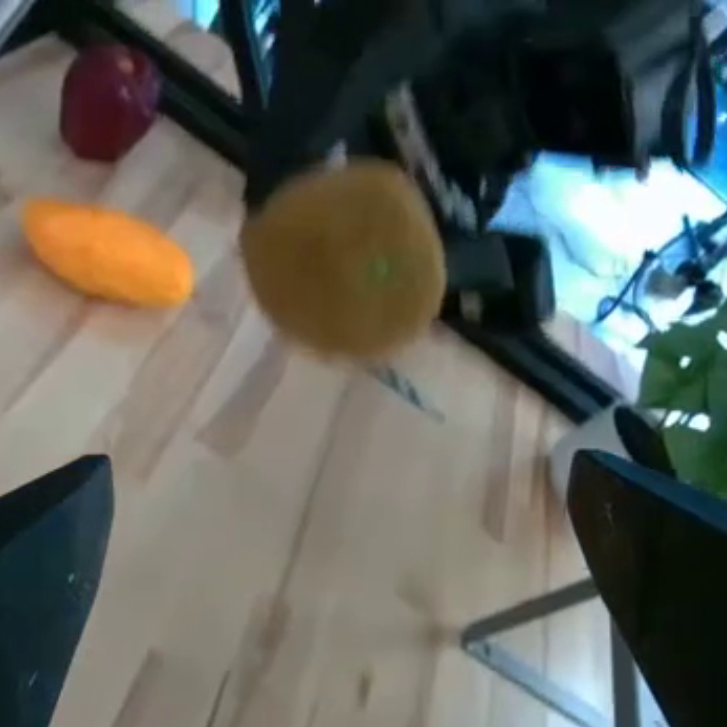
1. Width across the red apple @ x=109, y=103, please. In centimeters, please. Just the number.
6.8
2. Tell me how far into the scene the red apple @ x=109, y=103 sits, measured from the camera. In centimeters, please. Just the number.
47.7
